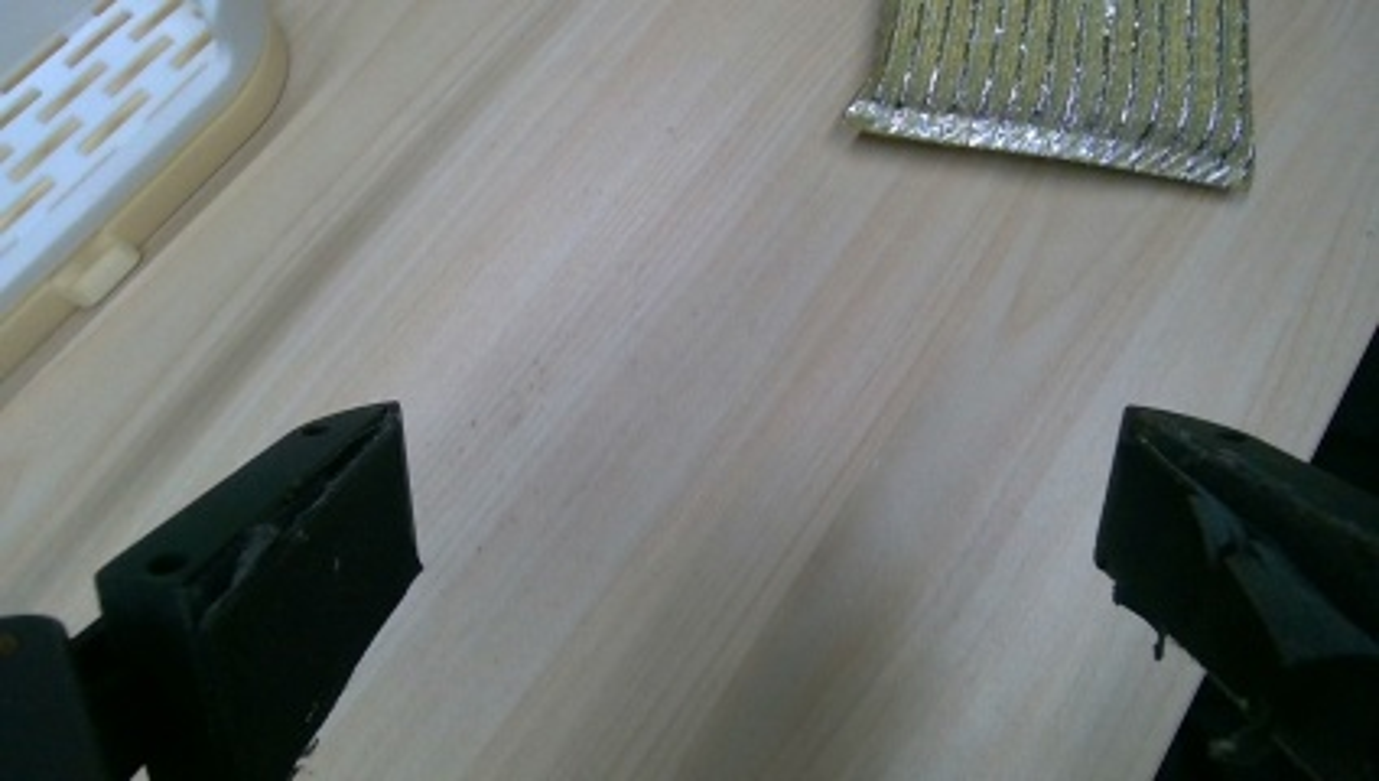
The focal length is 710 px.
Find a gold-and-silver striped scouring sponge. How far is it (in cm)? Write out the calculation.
Position in the image: (1097, 82)
Edge pixels: (860, 94), (1247, 94)
Size in the image = 1247 - 860 = 387 px
Physical size ~ 9.5 cm
Depth = focal length * physical size / size in the image = 710 * 9.5 / 387 = 17.4 cm
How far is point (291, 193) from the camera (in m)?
0.185
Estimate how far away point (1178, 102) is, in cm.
17.4
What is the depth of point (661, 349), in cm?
16.5
